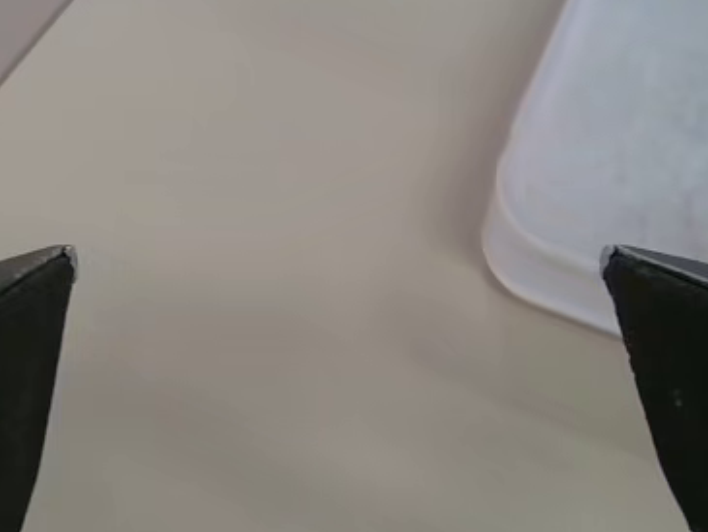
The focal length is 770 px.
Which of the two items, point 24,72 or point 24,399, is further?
point 24,72

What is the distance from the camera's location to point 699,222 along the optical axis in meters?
0.178

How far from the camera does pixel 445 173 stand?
0.624 feet

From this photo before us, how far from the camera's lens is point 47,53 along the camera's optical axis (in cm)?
22.6

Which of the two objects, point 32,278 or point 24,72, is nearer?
point 32,278

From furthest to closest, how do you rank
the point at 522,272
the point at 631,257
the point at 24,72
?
1. the point at 24,72
2. the point at 522,272
3. the point at 631,257

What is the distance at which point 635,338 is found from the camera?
100 millimetres

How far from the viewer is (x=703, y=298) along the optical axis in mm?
85

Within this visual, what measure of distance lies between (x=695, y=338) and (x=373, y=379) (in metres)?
0.088

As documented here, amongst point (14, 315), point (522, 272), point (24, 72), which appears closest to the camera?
point (14, 315)

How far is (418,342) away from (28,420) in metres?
0.103

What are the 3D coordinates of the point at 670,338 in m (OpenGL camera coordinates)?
(0.036, -0.008, -0.092)

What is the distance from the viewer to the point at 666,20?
8.18 inches

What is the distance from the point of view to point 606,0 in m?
0.210

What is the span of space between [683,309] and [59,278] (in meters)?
0.073

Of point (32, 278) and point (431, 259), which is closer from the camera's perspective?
point (32, 278)

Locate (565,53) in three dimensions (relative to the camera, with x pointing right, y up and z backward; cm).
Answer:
(5.4, 5.5, -20.2)

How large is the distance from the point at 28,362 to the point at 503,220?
4.81 inches

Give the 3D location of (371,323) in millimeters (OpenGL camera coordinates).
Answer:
(3, -13, -174)

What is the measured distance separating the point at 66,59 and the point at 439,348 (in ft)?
0.472

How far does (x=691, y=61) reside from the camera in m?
0.201

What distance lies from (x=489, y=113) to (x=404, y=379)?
74 mm

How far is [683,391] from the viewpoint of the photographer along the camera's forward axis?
0.292ft
